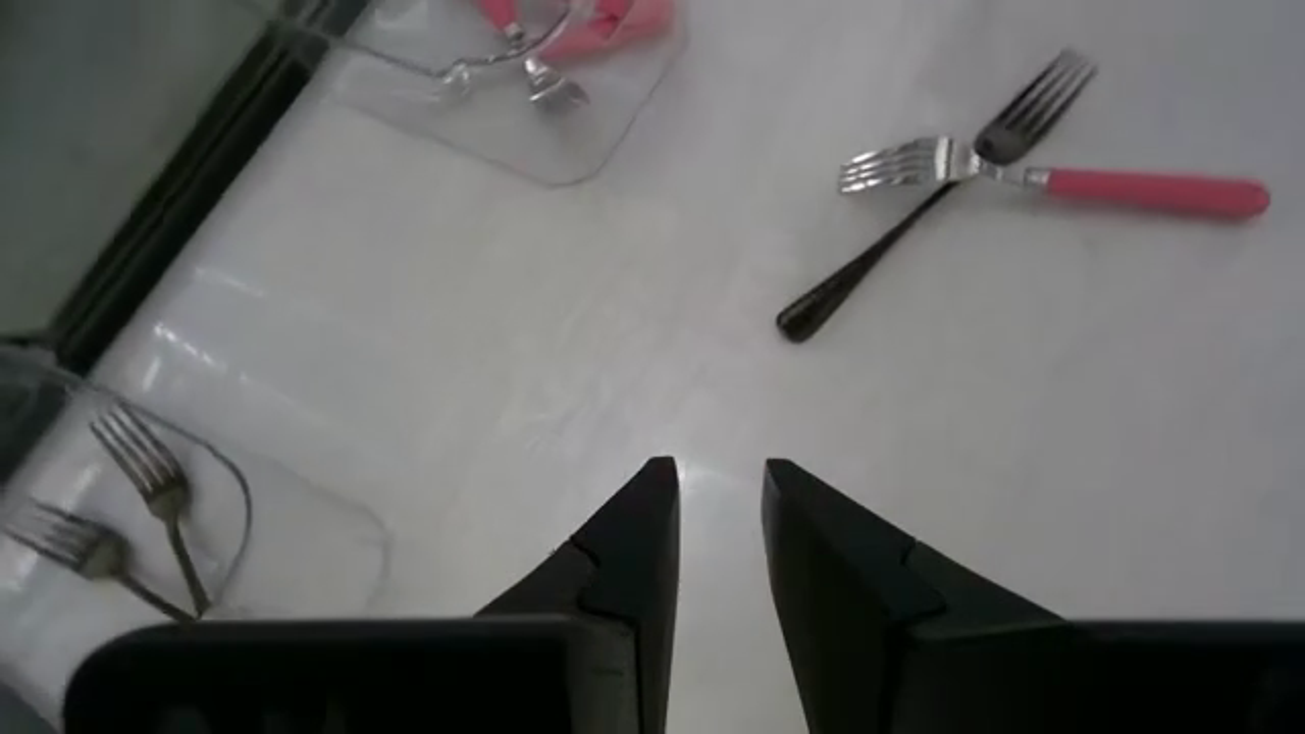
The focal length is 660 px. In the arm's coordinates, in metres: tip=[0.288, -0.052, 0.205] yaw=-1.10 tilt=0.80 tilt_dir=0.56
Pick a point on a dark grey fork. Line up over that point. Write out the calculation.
Dark grey fork: at (1022, 123)
Going straight down, the gripper lands at: (727, 623)
Gap right in the picture: about 0.167 m
Gap up in the picture: about 0.237 m
Picture right, in the arm's axes = (cos(yaw), sin(yaw)) = (cos(-1.10), sin(-1.10)) = (0.454, -0.891)
Picture up, in the arm's axes = (-sin(yaw), cos(yaw)) = (0.891, 0.454)
Move = gap right * picture right + gap up * picture up = 0.167 * (0.454, -0.891) + 0.237 * (0.891, 0.454) = (0.287, -0.041) m
Goal = tip + move = (0.288, -0.052) + (0.287, -0.041) = (0.575, -0.093) m
Distance to move = sqrt(0.287^2 + (-0.041)^2) = 0.290 m
Lined up to begin with (within 0.02 m)? 0.290 >= 0.02, so no
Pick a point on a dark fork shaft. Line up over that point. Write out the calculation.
Dark fork shaft: at (808, 312)
Going straight down, the gripper lands at: (727, 623)
Gap right in the picture: about 0.051 m
Gap up in the picture: about 0.153 m
Picture right, in the arm's axes = (cos(yaw), sin(yaw)) = (cos(-1.10), sin(-1.10)) = (0.454, -0.891)
Picture up, in the arm's axes = (-sin(yaw), cos(yaw)) = (0.891, 0.454)
Move = gap right * picture right + gap up * picture up = 0.051 * (0.454, -0.891) + 0.153 * (0.891, 0.454) = (0.159, 0.024) m
Goal = tip + move = (0.288, -0.052) + (0.159, 0.024) = (0.447, -0.028) m
Distance to move = sqrt(0.159^2 + 0.024^2) = 0.161 m
Lined up to begin with (within 0.02 m)? 0.161 >= 0.02, so no
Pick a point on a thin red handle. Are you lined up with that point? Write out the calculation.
Thin red handle: at (1171, 192)
Going straight down, the gripper lands at: (727, 623)
Gap right in the picture: about 0.221 m
Gap up in the picture: about 0.184 m
Picture right, in the arm's axes = (cos(yaw), sin(yaw)) = (cos(-1.10), sin(-1.10)) = (0.454, -0.891)
Picture up, in the arm's axes = (-sin(yaw), cos(yaw)) = (0.891, 0.454)
Move = gap right * picture right + gap up * picture up = 0.221 * (0.454, -0.891) + 0.184 * (0.891, 0.454) = (0.264, -0.113) m
Goal = tip + move = (0.288, -0.052) + (0.264, -0.113) = (0.552, -0.165) m
Distance to move = sqrt(0.264^2 + (-0.113)^2) = 0.287 m
Lined up (within 0.02 m)? 0.287 >= 0.02, so no
